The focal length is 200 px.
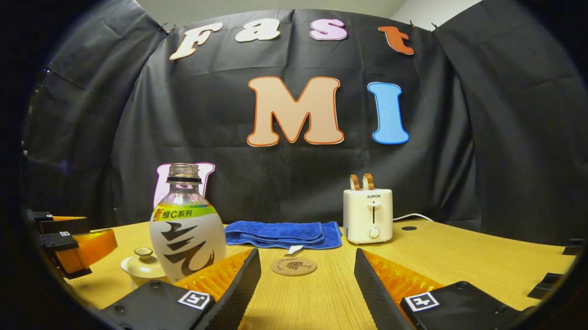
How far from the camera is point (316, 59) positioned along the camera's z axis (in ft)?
2.558

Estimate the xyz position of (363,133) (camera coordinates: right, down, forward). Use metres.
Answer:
(0.271, -0.144, 0.716)

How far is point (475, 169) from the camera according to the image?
599mm

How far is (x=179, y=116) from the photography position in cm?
72.5

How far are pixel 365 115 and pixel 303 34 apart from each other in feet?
2.071

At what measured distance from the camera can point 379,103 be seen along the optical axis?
72.1 centimetres

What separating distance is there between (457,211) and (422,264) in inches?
22.99

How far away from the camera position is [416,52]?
0.750 metres

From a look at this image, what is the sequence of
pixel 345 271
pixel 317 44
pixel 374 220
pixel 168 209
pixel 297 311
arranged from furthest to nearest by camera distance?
pixel 317 44 → pixel 374 220 → pixel 345 271 → pixel 297 311 → pixel 168 209

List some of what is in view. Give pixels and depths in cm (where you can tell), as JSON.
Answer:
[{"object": "round cork coaster", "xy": [294, 266], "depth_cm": 33.7}, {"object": "teacup", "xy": [142, 265]}, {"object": "wooden table", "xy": [470, 260]}, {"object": "folded blue towel", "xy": [284, 233], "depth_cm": 52.9}, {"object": "white toaster", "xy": [368, 215], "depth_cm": 45.1}]

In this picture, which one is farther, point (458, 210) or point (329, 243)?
point (458, 210)

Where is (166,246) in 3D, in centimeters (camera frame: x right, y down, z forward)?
(-10.6, 7.3, 12.0)

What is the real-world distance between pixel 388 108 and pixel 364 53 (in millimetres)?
373

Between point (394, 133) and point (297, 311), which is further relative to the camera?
point (394, 133)

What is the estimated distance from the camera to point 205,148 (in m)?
0.747

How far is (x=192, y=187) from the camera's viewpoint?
0.547 ft

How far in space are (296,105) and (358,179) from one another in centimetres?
40.9

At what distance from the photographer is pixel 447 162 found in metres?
0.641
